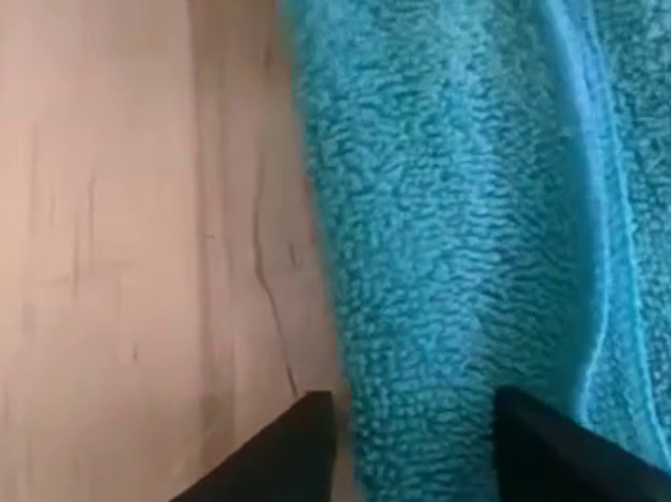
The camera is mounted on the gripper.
[INFO] the teal towel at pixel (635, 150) vertical displacement from TCP boresight, wrist camera: up: 0.044 m
[INFO] the teal towel forward offset from fingertips along the gripper's axis: 0.020 m
[INFO] lateral gap from the jaws to the teal towel: right: 0.041 m
